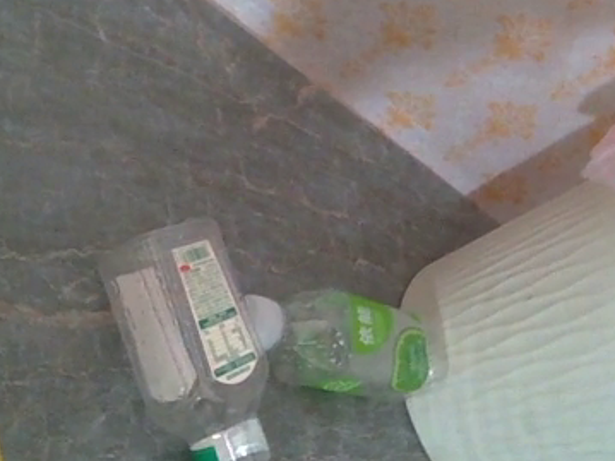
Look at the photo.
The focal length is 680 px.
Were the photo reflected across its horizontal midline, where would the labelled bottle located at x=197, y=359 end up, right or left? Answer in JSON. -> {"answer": "left"}
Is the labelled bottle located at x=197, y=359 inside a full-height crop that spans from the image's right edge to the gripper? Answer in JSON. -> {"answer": "no"}
